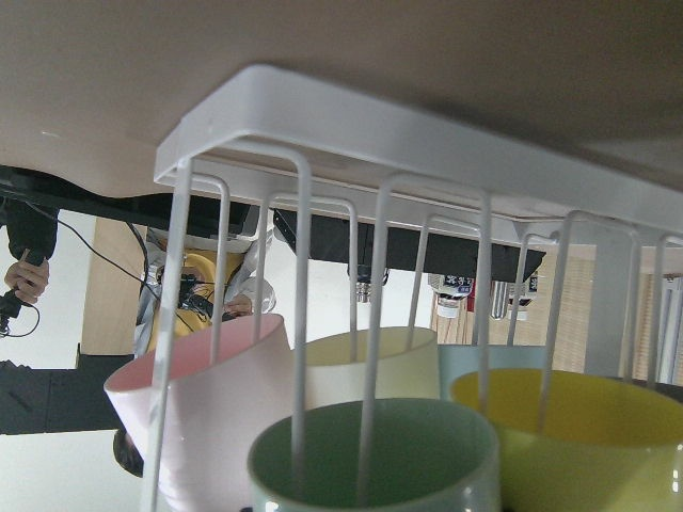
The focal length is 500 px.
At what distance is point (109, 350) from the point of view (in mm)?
1005

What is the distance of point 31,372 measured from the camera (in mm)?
944

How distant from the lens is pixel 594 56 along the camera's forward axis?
0.082 meters

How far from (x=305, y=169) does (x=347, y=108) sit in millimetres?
32

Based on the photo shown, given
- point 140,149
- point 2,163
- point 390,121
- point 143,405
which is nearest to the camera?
point 390,121

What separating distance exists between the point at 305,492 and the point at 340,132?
0.376 ft

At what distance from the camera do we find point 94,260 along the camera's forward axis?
0.976m

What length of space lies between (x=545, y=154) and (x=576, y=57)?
0.065 m

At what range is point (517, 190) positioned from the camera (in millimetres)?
140

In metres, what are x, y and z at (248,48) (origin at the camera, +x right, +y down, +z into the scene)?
(-0.018, -0.040, 0.095)

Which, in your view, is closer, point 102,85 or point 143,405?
point 102,85

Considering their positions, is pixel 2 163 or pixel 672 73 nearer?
pixel 672 73

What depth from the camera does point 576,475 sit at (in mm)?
135

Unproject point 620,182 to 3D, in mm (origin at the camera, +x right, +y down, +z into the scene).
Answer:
(91, -25, 162)

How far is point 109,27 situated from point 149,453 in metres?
0.129

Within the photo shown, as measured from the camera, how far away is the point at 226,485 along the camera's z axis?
0.190 metres

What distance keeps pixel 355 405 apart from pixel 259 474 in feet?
0.138

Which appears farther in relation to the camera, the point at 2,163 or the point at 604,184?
the point at 2,163

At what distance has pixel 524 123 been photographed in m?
0.122

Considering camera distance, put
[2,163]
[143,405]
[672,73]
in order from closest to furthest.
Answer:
[672,73] < [143,405] < [2,163]

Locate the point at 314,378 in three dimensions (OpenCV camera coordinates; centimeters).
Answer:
(-1.2, 5.3, 22.0)

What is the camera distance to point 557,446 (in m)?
0.138

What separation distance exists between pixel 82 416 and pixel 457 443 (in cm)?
103.3
